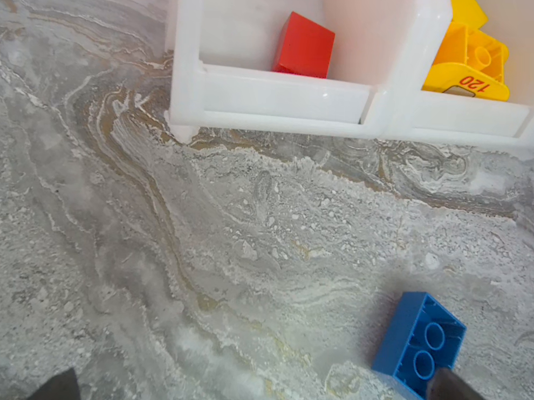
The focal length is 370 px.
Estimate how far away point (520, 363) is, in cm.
24.0
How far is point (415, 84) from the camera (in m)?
0.194
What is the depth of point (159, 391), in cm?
17.1
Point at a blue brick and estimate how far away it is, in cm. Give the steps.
Location: (425, 336)
Opposite edges: (401, 393), (439, 303)
Span in the image = √((439 - 401)² + (393 - 303)²) = 98 px
True span ≈ 5.1 cm
Depth = focal length · true span / span in the image = 370 · 5.1 / 98 = 19.3 cm
